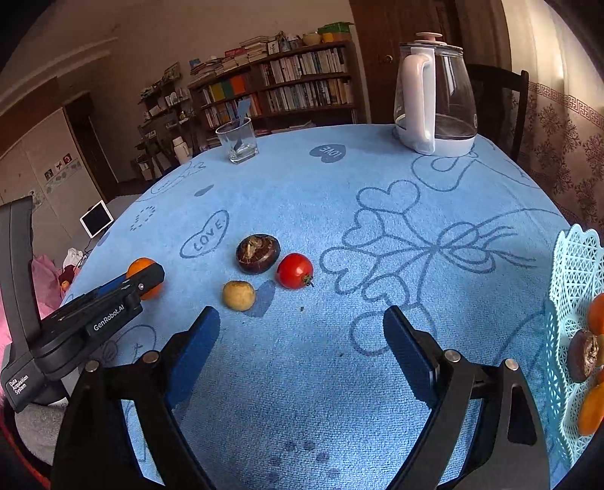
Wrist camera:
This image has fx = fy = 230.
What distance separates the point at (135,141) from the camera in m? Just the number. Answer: 2.789
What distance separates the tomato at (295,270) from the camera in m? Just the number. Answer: 0.176
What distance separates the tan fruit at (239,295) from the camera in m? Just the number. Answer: 0.172
